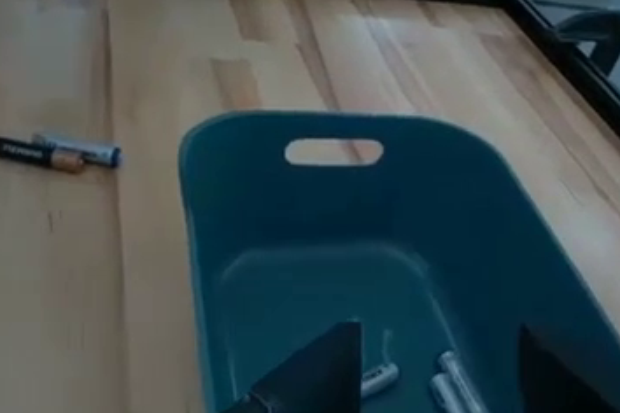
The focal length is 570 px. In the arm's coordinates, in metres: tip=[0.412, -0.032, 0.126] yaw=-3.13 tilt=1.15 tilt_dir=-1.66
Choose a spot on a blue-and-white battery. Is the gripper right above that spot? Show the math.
Blue-and-white battery: pixel (379, 378)
Spot straight below the gripper: below the image
Offset right in the image: about 0.017 m
Offset up in the image: about 0.072 m
Image right, in the arm's axes = (cos(yaw), sin(yaw)) = (cos(-3.13), sin(-3.13)) = (-1.000, -0.012)
Image up, in the arm's axes = (-sin(yaw), cos(yaw)) = (0.012, -1.000)
Move = offset right * image right + offset up * image up = 0.017 * (-1.000, -0.012) + 0.072 * (0.012, -1.000) = (-0.016, -0.072) m
Target = tip + move = (0.412, -0.032) + (-0.016, -0.072) = (0.396, -0.104) m
Distance to move = sqrt((-0.016)^2 + (-0.072)^2) = 0.074 m
Lined up (within 0.02 m)? 0.074 >= 0.02, so no
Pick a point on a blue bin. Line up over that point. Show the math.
Blue bin: pixel (401, 244)
Spot straight below the gripper: below the image
Offset right in the image: about 0.029 m
Offset up in the image: about 0.155 m
Image right, in the arm's axes = (cos(yaw), sin(yaw)) = (cos(-3.13), sin(-3.13)) = (-1.000, -0.012)
Image up, in the arm's axes = (-sin(yaw), cos(yaw)) = (0.012, -1.000)
Move = offset right * image right + offset up * image up = 0.029 * (-1.000, -0.012) + 0.155 * (0.012, -1.000) = (-0.027, -0.155) m
Target = tip + move = (0.412, -0.032) + (-0.027, -0.155) = (0.385, -0.187) m
Distance to move = sqrt((-0.027)^2 + (-0.155)^2) = 0.157 m
Already lined up (within 0.02 m)? 0.157 >= 0.02, so no
